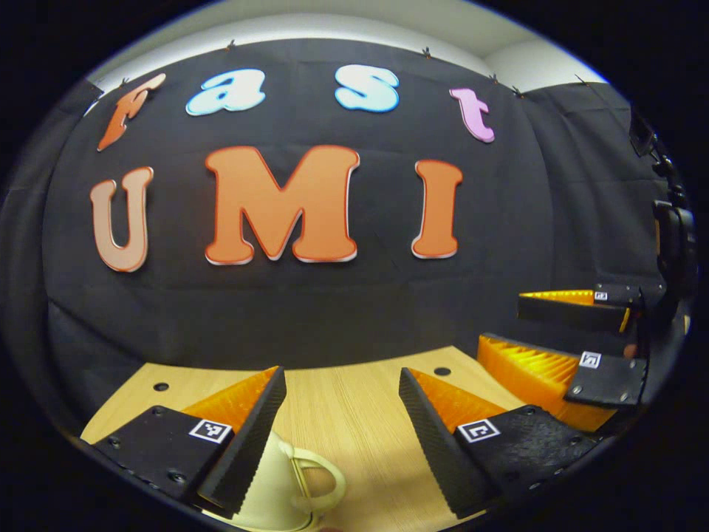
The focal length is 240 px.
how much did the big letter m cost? can't tell from the photo
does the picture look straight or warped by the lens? warped, like a fisheye
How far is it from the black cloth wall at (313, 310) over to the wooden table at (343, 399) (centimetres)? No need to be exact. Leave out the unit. 29
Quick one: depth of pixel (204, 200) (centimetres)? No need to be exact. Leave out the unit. 47
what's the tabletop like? it's a light wood-look surface with a couple of dark round spots near its far edge.
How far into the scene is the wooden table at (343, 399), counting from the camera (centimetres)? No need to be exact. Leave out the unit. 54
